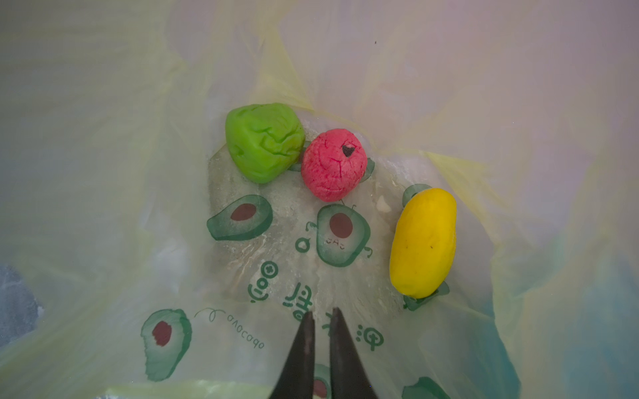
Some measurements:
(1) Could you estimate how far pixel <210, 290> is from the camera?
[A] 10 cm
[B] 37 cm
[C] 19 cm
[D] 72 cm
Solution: C
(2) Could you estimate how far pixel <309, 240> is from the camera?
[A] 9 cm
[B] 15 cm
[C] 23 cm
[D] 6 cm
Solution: C
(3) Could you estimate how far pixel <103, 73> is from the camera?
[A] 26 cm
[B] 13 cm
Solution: A
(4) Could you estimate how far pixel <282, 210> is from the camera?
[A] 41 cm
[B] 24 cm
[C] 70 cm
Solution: B
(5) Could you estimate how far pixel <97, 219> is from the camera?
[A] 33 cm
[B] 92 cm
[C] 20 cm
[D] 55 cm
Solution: C
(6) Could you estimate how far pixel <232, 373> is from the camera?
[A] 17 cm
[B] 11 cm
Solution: A
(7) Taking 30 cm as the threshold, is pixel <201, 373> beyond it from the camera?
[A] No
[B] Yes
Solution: A
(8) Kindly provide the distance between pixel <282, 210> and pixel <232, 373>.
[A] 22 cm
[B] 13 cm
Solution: B
